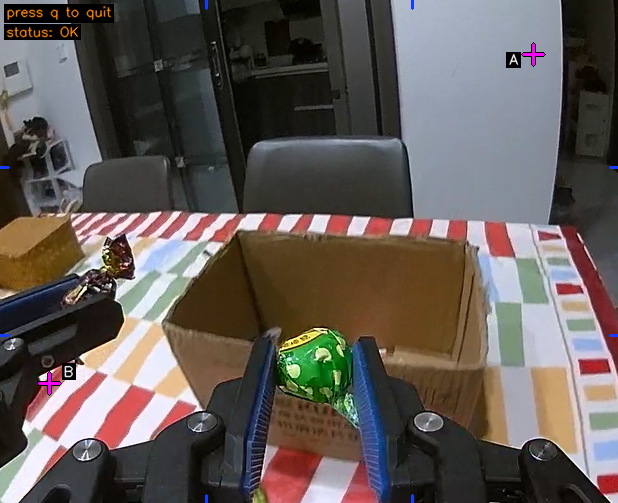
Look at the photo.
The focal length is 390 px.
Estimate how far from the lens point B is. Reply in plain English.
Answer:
It's roughly 428 mm from the lens.
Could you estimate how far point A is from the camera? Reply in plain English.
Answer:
Its depth is about 1026 mm.
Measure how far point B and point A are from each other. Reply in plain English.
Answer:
approx 1525 mm
